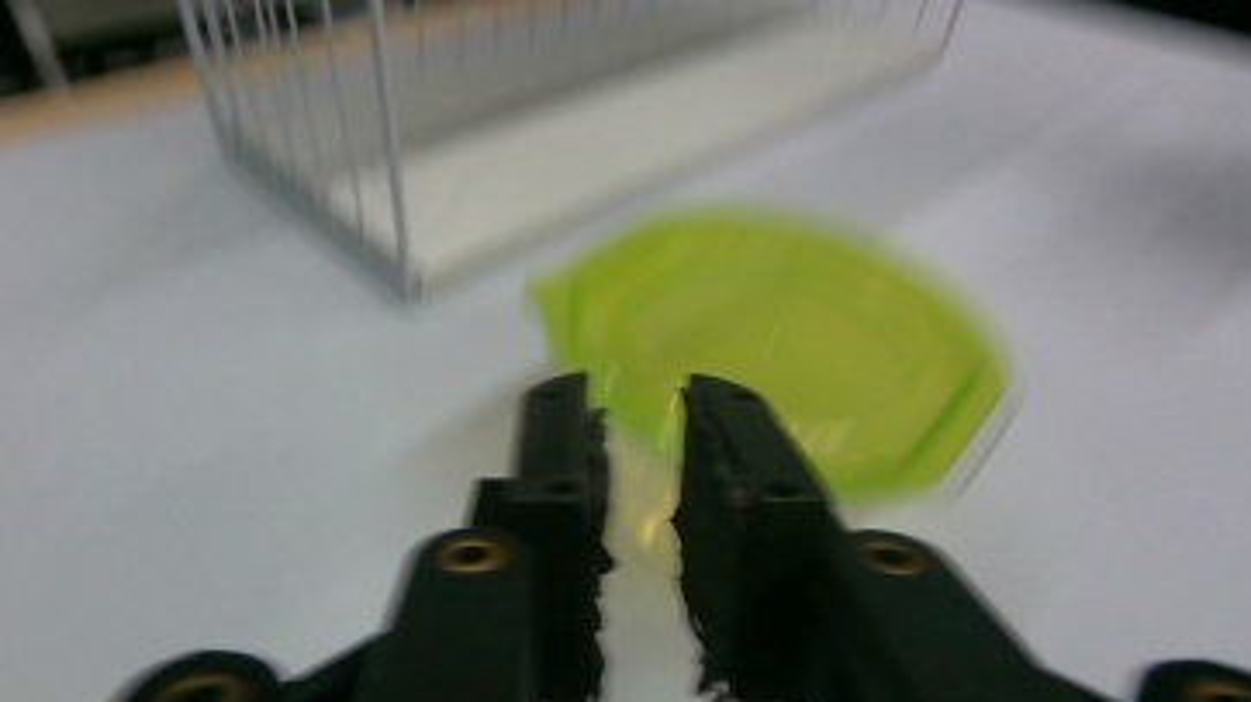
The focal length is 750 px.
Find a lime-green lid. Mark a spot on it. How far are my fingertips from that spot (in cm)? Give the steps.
Where the fingertips would meet: at (630, 465), depth ≈ 11.4 cm
Lime-green lid: at (768, 302), depth ≈ 19.3 cm
Forward = object depth - fingertip depth = 19.3 - 11.4 = 7.9 cm
Right of the fingertips ≈ 4.2 cm
Down from the fingertips ≈ -3.7 cm
Distance = sqrt(forward^2 + right^2 + down^2) = sqrt(7.9^2 + 4.2^2 + (-3.7)^2) = 9.7 cm
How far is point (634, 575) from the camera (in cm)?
20.1
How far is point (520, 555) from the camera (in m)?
0.074
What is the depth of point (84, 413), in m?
0.234
